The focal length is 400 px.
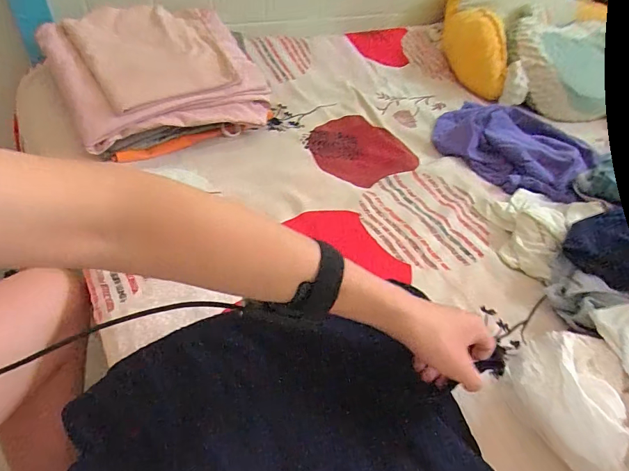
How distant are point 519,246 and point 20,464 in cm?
73.6

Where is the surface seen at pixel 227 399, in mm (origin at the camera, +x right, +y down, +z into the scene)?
(-86, 162, 392)

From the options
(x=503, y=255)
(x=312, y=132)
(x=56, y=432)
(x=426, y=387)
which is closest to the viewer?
(x=426, y=387)

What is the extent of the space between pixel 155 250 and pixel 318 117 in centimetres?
65.2

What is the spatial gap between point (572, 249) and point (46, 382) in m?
0.732

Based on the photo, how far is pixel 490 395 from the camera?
431 mm

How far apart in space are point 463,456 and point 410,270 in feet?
0.846

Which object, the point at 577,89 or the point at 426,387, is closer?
the point at 426,387

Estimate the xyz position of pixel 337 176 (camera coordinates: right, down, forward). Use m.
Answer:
(0.042, -0.108, 0.721)

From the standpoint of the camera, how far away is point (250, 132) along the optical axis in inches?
30.28

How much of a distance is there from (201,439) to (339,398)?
0.442ft

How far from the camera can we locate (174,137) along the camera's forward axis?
0.741 m

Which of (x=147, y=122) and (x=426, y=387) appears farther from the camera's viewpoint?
(x=147, y=122)

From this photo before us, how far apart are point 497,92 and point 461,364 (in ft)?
2.706

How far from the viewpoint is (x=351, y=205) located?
663mm

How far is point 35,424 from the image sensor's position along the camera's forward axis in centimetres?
49.6

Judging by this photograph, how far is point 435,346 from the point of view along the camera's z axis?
354mm

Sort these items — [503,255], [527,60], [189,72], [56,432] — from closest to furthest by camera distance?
[56,432], [503,255], [189,72], [527,60]

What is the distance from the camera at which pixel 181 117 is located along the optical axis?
0.698 m

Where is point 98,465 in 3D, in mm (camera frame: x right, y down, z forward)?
(-189, 202, 347)

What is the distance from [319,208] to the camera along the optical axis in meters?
0.655

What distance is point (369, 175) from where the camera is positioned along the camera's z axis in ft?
2.380

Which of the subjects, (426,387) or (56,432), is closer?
(426,387)
